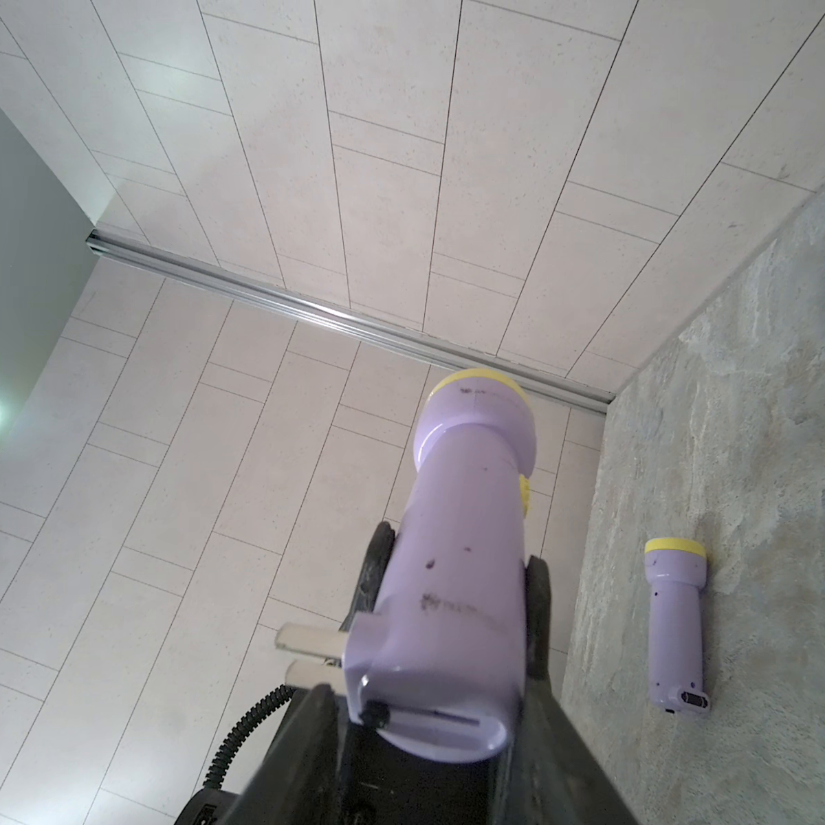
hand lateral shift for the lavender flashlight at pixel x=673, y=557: right: 20.4 cm
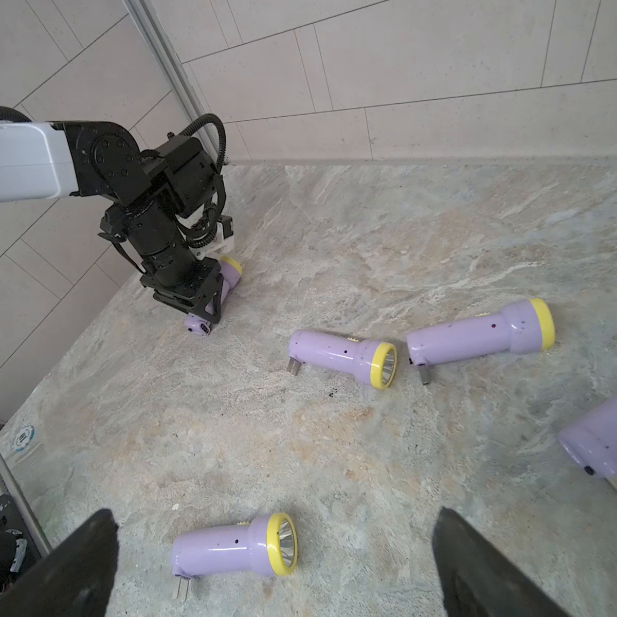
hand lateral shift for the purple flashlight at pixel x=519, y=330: right: 22.5 cm
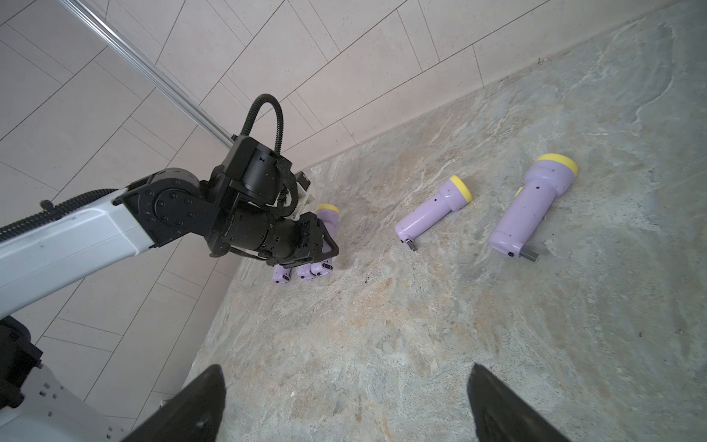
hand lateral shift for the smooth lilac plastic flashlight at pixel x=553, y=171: right: 24.3 cm
